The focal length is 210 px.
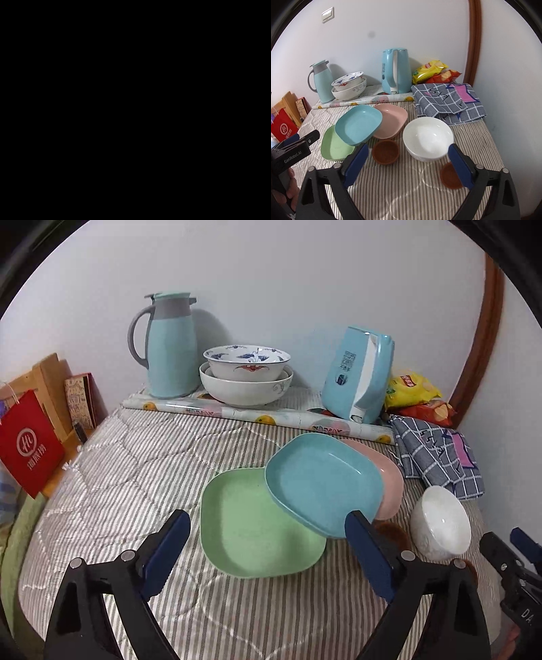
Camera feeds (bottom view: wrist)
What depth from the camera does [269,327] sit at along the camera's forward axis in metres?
0.437

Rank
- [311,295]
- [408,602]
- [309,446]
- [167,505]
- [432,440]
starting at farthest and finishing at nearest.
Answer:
[311,295] > [432,440] > [309,446] > [167,505] > [408,602]

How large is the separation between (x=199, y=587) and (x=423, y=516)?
289 mm

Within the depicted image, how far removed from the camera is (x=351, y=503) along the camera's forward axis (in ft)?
0.782

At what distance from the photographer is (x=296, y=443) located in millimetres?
283

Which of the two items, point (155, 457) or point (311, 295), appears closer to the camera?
point (155, 457)

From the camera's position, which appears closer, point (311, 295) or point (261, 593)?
point (261, 593)

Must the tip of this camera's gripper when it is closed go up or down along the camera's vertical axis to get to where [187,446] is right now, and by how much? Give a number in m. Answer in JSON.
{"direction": "up", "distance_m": 0.048}

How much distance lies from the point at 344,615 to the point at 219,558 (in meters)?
0.160

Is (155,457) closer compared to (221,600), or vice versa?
(221,600)

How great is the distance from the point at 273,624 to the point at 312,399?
462mm

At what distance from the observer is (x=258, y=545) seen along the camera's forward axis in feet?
0.755

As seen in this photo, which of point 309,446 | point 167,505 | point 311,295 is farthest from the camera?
point 311,295

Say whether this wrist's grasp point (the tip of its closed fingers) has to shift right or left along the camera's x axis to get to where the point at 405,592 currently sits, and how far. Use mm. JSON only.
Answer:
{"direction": "right", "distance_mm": 46}

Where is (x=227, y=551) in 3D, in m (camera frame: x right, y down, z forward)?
(-0.046, 0.112, 0.220)

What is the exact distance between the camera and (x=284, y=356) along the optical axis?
42.0cm

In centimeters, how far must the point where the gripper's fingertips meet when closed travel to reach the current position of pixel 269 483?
10.1

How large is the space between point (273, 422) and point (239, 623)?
1.067ft

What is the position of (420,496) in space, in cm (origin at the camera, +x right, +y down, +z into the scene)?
(28.3, 7.6, 30.5)

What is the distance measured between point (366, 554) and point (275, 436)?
1.013ft

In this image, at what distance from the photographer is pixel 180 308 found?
318 mm

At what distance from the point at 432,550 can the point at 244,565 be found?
0.801 ft

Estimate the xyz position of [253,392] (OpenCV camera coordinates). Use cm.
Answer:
(-2.5, -11.0, 35.2)

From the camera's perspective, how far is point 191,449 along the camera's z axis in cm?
33.2

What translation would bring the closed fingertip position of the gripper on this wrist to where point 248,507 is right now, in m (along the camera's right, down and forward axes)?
(-0.024, 0.033, 0.132)

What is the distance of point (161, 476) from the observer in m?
0.285

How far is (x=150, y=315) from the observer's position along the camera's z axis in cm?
31.0
